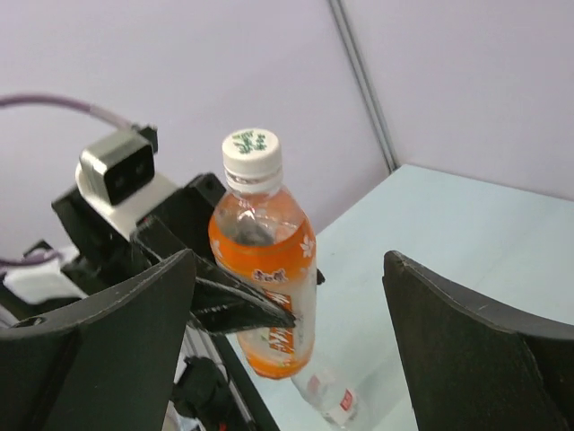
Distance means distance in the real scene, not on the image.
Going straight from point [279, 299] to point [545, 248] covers 62 cm.
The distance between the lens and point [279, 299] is 22 cm.
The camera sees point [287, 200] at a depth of 20 cm.
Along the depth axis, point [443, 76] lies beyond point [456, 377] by 67 cm.
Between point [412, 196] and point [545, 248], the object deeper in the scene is point [412, 196].
